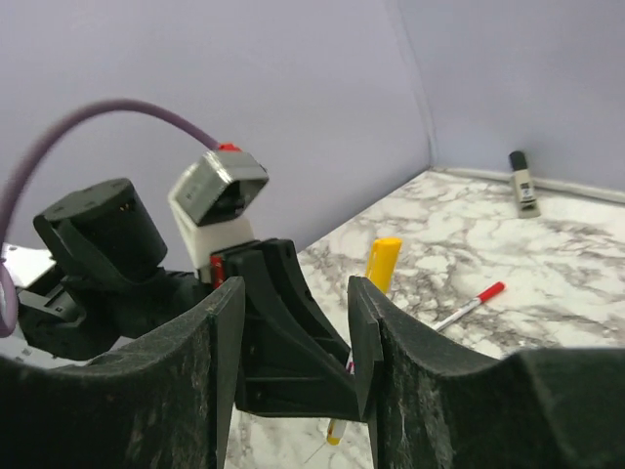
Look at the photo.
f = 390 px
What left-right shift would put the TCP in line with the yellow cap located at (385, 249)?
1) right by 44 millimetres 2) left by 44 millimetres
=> 1
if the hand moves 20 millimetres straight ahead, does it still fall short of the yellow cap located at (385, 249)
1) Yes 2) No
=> 1
